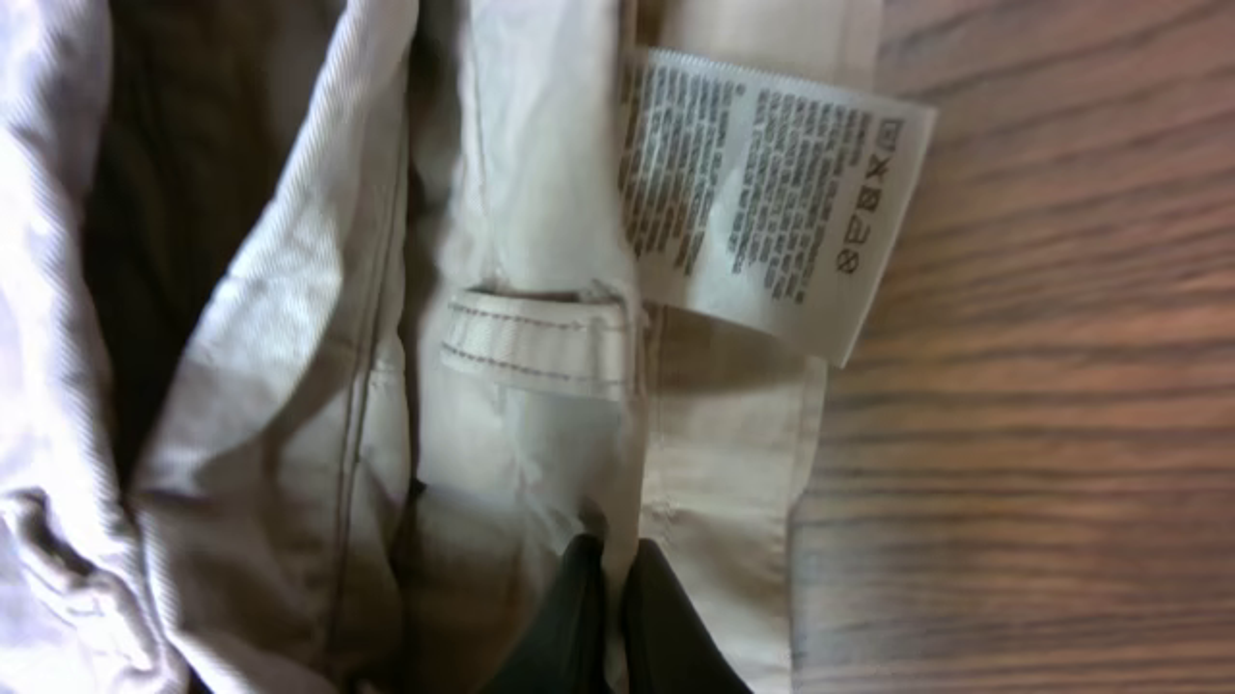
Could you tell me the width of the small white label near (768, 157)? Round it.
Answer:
about 6 cm
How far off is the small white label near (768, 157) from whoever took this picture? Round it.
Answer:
about 13 cm
